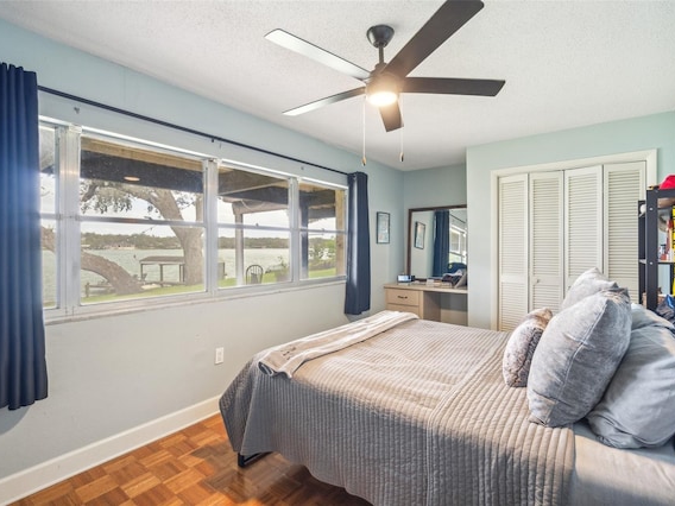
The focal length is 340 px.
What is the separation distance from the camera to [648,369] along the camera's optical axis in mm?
1058

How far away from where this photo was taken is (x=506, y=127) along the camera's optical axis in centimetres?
323

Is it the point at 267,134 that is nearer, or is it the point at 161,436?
the point at 161,436

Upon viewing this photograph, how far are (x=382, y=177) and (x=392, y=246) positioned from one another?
959 mm

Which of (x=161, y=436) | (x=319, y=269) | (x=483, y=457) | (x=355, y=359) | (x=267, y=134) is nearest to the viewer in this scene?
(x=483, y=457)

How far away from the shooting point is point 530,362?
1.48 m

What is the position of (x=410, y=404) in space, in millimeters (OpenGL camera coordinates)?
(303, -628, -1409)

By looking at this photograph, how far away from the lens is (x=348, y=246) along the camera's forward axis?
404 centimetres

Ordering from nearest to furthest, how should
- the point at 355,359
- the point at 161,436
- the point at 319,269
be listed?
the point at 355,359 < the point at 161,436 < the point at 319,269

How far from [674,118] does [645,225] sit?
1257mm

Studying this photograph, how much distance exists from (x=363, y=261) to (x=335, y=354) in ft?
7.02

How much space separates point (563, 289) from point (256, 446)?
10.3ft

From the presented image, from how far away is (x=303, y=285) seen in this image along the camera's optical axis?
141 inches

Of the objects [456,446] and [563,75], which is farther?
[563,75]

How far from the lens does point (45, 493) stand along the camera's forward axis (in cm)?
186

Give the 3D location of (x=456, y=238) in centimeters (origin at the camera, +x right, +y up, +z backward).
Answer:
(156, 19, -443)

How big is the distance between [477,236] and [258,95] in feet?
8.85

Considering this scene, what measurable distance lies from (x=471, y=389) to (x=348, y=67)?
1.58 metres

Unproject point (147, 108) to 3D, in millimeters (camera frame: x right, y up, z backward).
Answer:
(-1279, 976, -2350)

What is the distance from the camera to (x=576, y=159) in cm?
322

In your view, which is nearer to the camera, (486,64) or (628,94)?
(486,64)

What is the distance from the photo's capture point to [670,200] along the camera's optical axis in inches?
86.5

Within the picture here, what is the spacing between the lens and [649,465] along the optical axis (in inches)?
39.0
